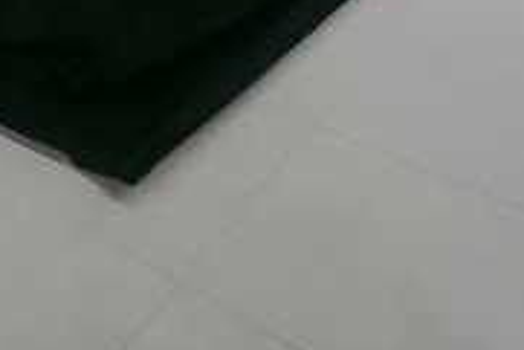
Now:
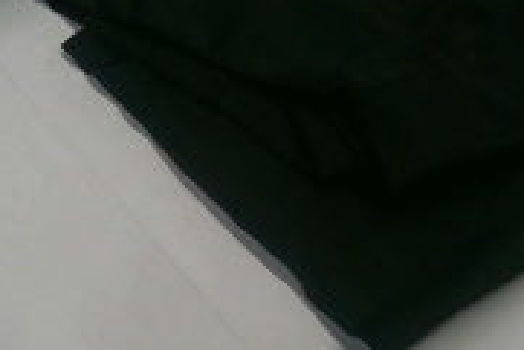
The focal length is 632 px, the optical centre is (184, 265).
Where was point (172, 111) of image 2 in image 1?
out of view
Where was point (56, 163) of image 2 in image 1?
out of view
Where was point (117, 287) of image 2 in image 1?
out of view
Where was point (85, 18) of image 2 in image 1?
out of view
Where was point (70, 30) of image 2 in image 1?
out of view
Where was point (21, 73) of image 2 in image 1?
out of view
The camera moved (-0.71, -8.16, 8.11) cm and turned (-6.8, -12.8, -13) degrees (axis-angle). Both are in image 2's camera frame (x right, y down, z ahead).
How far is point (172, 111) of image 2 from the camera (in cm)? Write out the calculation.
In image 1: out of view, so can't triangulate
Depth by eye ≈ 20.7 cm
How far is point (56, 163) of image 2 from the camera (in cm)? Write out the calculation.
In image 1: out of view, so can't triangulate
Depth by eye ≈ 21.1 cm
